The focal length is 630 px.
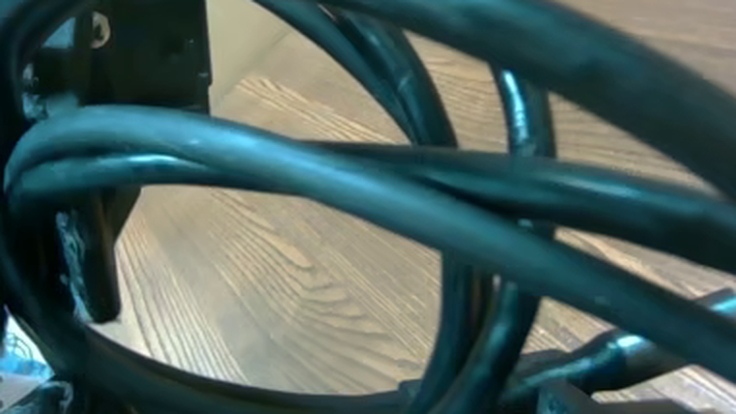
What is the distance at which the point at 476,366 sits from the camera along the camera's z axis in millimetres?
82

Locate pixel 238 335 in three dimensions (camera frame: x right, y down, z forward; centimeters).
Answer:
(-13.5, 13.3, 65.0)

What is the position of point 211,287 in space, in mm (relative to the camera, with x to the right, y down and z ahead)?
(-182, 93, 723)

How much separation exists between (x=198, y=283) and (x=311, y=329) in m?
0.207

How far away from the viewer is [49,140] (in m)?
0.075

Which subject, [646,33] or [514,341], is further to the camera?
[646,33]

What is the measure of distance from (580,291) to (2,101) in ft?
0.245

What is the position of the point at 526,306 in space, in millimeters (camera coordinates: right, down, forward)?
(19, 12, 78)

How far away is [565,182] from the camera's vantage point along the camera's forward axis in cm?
6.3

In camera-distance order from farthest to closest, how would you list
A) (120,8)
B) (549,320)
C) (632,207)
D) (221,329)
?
(221,329), (549,320), (120,8), (632,207)

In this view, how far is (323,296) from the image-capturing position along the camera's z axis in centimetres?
62.0

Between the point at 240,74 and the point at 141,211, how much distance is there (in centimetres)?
29.0

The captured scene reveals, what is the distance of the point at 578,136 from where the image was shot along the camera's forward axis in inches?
22.75

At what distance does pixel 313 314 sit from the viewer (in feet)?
2.007

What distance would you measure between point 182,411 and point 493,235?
0.170ft

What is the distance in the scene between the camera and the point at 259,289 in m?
0.675

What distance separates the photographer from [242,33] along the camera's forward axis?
1.027m

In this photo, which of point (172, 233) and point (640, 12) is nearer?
point (640, 12)

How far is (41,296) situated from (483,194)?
0.059 meters

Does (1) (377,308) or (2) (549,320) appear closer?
(2) (549,320)

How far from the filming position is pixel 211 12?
99.2cm

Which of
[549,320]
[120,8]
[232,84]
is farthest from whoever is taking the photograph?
[232,84]

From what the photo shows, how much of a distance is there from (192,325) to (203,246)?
11.9cm
